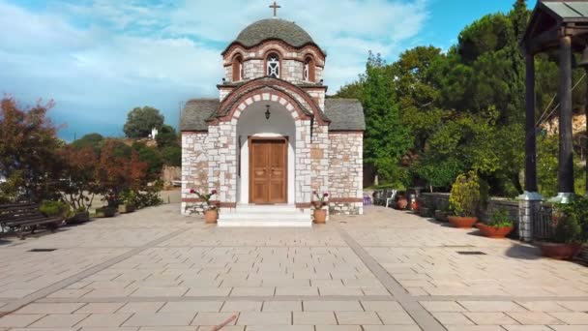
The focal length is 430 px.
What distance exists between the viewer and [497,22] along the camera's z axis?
3014 centimetres

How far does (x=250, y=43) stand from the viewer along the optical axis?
19422mm

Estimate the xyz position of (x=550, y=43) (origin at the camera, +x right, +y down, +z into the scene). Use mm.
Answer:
(6435, -3066, 10812)

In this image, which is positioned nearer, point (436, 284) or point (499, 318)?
point (499, 318)

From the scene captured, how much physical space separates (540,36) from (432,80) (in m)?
28.0

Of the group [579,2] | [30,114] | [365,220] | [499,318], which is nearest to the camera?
[499,318]

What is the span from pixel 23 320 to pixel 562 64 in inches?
455

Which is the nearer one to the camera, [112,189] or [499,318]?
[499,318]

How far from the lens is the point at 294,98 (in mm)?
16047

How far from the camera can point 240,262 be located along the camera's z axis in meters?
8.40

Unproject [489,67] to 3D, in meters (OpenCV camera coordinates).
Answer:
(12.62, -6.32, 27.80)

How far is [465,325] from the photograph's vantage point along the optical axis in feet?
15.6

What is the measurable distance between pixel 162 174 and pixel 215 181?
30.8 metres

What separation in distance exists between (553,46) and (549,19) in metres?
0.69

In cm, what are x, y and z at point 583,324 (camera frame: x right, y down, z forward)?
(322, 177, 479)

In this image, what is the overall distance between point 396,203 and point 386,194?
3282mm

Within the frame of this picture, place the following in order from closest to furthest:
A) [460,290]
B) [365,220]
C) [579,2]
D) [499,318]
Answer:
[499,318] → [460,290] → [579,2] → [365,220]

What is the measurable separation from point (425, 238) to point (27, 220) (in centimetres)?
1124

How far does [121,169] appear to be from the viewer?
19531mm

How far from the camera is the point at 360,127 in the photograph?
18828 mm

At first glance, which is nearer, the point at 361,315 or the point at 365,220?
the point at 361,315

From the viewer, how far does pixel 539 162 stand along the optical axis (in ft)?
49.3

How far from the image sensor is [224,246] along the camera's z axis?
10484 mm
